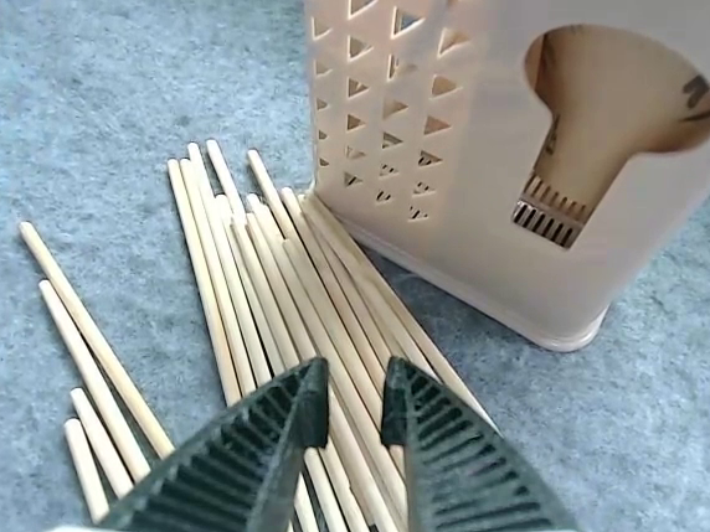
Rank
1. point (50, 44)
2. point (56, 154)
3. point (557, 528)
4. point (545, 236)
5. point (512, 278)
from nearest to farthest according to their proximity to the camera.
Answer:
point (557, 528) → point (545, 236) → point (512, 278) → point (56, 154) → point (50, 44)

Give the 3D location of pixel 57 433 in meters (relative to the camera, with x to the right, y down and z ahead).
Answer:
(-0.107, 0.061, 0.204)

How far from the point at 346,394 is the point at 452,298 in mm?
67

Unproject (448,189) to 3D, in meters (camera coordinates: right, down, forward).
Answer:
(0.034, -0.028, 0.203)

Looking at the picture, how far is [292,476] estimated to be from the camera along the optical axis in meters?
0.105

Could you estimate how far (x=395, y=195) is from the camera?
22.4cm

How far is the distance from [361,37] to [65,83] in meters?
0.209

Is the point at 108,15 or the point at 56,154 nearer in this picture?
the point at 56,154

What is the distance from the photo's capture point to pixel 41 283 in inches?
9.22

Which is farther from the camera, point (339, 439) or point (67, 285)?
point (67, 285)

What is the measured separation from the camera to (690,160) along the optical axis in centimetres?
14.3

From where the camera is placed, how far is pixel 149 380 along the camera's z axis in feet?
0.712

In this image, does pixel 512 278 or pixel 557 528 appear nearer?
pixel 557 528

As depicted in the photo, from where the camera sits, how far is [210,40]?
33.8 centimetres

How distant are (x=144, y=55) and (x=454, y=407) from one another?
30.0 centimetres

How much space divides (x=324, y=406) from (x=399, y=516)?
8.7 cm

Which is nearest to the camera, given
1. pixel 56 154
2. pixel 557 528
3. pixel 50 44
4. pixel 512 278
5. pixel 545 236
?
pixel 557 528

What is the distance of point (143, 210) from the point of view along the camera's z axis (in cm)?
26.3

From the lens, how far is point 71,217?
25.8 cm

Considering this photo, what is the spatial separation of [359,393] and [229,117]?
6.74 inches

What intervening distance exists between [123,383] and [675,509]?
0.206 m

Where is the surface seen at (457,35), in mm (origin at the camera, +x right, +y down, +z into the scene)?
(29, -64, 156)

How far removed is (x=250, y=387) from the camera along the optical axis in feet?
0.693
